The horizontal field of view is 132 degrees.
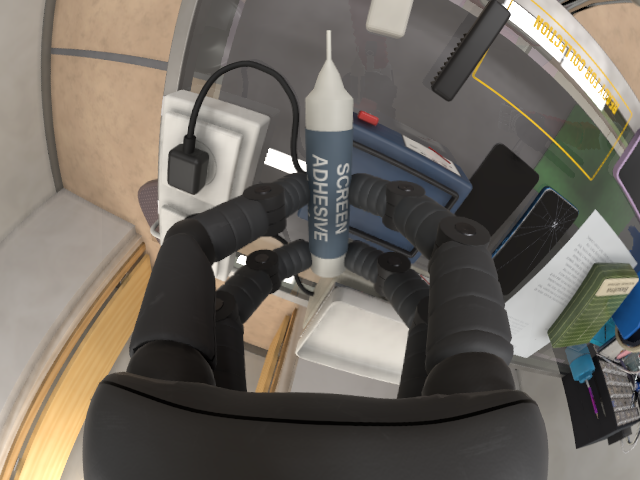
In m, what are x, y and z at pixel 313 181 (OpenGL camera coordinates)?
(-0.003, 0.024, -0.113)

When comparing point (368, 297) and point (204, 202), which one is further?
point (204, 202)

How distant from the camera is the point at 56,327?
0.976 meters

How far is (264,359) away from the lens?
7.392ft

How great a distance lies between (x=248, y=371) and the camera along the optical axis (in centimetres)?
211.8

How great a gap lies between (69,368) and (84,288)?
19.38 inches

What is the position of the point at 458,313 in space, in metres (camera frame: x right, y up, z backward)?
(0.029, -0.015, -0.052)

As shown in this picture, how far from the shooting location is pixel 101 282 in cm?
131.0

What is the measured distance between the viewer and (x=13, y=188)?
1013mm

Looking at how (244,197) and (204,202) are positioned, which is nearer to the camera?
(244,197)

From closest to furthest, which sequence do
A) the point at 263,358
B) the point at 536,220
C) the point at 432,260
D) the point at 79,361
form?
1. the point at 432,260
2. the point at 536,220
3. the point at 79,361
4. the point at 263,358

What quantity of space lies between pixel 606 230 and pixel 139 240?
217.2cm

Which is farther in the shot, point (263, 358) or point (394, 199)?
point (263, 358)

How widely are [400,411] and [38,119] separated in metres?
2.285

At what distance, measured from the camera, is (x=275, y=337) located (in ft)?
6.535

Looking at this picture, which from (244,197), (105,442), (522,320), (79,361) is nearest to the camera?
(105,442)

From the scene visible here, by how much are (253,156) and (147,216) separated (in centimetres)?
88.1

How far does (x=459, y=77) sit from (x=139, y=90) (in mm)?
1454

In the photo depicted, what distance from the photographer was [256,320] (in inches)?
79.93

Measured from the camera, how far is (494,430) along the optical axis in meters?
0.026

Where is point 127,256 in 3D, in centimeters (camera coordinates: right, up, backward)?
(-128.7, -11.0, -154.9)

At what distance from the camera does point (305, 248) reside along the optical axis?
137 millimetres

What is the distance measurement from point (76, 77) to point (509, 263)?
80.55 inches
